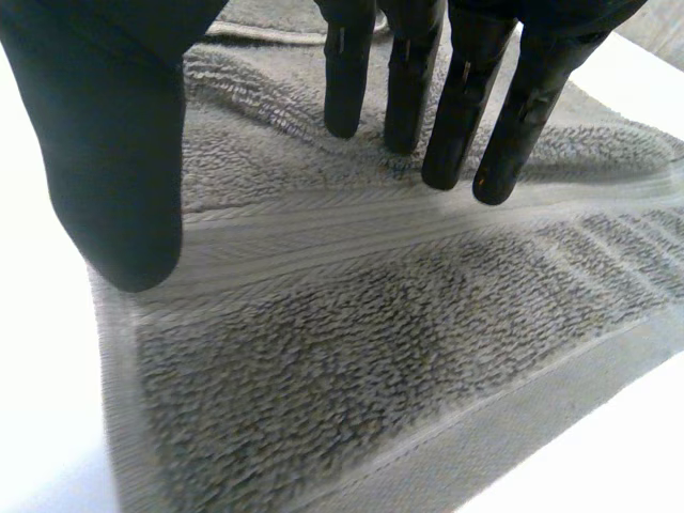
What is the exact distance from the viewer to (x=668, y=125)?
394mm

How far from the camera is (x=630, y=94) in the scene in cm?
43.0

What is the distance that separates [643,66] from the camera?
22.16 inches
